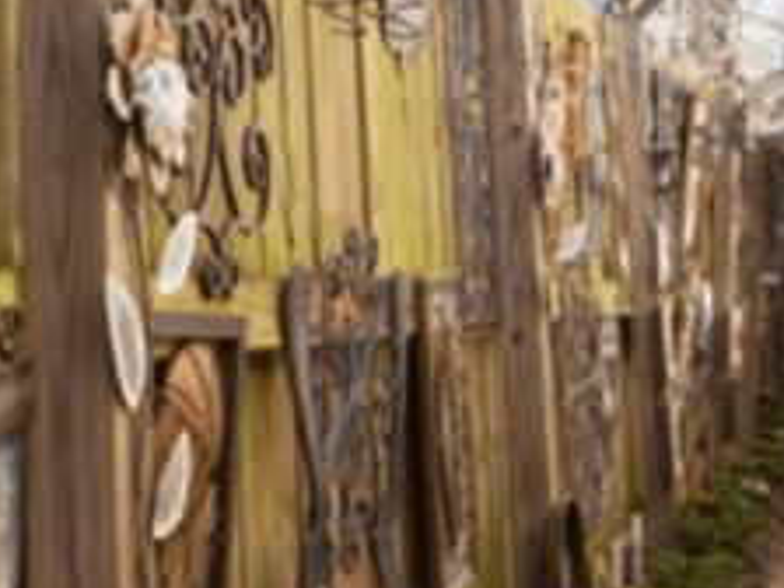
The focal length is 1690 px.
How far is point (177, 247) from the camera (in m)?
2.182
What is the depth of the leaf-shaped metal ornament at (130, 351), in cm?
198.2
